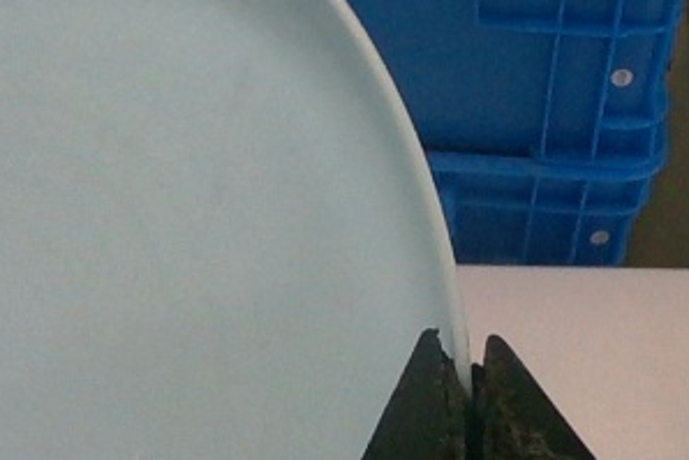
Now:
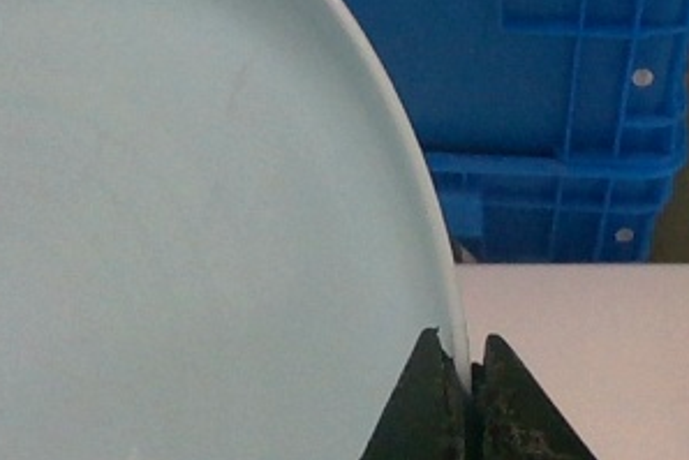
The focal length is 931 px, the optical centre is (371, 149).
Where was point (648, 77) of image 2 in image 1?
[628, 77]
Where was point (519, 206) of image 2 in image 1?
[492, 206]
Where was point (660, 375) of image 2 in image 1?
[631, 383]
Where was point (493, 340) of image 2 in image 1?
on the gripper
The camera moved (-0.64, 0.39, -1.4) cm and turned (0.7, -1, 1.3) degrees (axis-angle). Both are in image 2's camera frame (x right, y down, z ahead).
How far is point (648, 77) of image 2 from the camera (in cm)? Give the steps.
In image 1: (628, 77)
Lens distortion: small
Without the rotation = (628, 77) rotated by (-0.7, 1, -1.3) degrees = (644, 82)
Shift in y = 82 - 77 = 5 px, too small to triangulate
Depth by eye ~ 46.4 cm
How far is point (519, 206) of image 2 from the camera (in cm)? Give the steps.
In image 1: (492, 206)
Lens distortion: small
Without the rotation = (492, 206) rotated by (-0.7, 1, -1.3) degrees = (510, 215)
Shift in x = 510 - 519 = -9 px, too small to triangulate
Depth by eye ~ 51.3 cm
